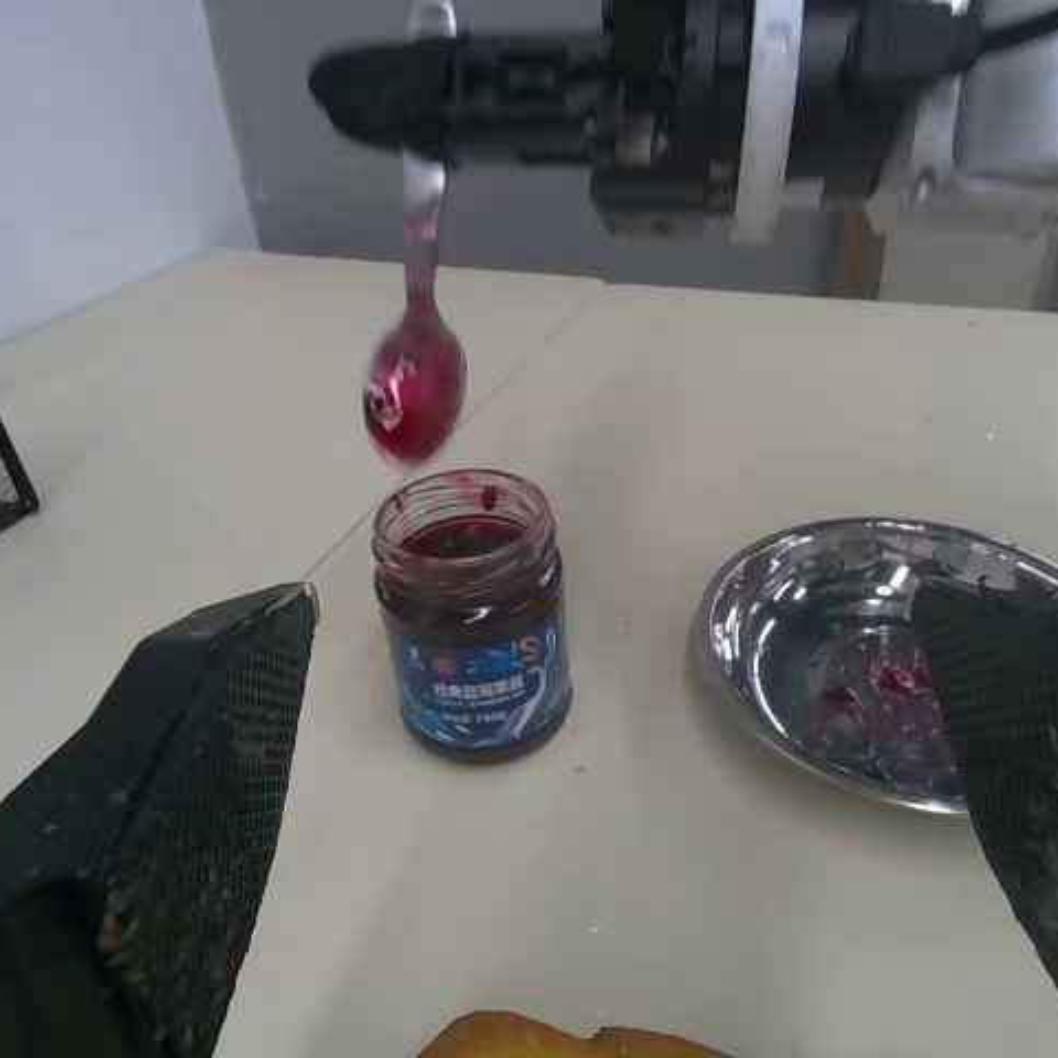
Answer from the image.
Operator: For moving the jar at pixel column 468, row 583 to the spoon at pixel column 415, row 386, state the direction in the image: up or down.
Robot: Up
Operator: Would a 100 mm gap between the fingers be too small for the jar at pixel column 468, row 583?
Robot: Nope
